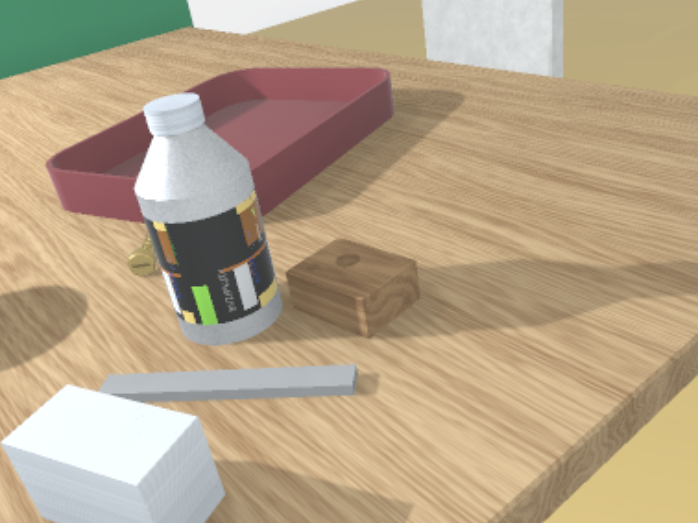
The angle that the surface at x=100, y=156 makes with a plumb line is 0 degrees.
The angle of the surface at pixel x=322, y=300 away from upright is 0 degrees.
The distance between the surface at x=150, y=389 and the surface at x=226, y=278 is 72 mm.
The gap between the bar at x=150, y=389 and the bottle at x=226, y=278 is 32 mm.
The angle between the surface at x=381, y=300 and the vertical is 1 degree.
